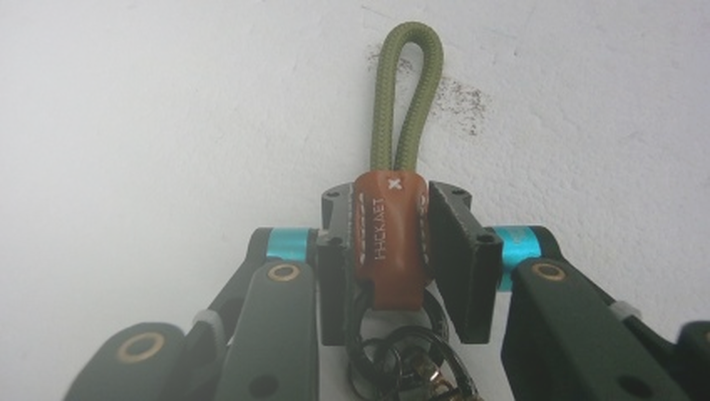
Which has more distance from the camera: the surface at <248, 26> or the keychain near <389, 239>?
The surface at <248, 26> is deeper.
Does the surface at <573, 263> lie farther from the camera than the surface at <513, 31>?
No
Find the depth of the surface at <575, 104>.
Approximately 5.3 inches.
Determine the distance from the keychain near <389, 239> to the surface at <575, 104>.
It comes to 3.8 inches.
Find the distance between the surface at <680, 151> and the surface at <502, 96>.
My estimate is 2.5 inches.
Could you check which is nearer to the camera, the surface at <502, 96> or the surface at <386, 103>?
The surface at <386, 103>.
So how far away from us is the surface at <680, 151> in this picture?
Maybe 4.9 inches.
